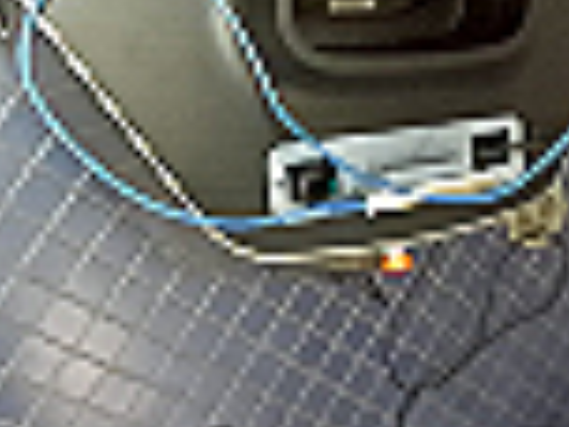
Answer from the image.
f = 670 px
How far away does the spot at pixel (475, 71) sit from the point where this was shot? 490 mm
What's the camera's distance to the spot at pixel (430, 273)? 945 mm
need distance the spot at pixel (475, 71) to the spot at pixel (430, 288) 512 mm
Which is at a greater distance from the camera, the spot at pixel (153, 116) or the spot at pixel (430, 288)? The spot at pixel (430, 288)
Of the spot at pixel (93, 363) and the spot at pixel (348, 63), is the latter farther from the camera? Nope
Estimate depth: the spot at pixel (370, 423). 955 mm
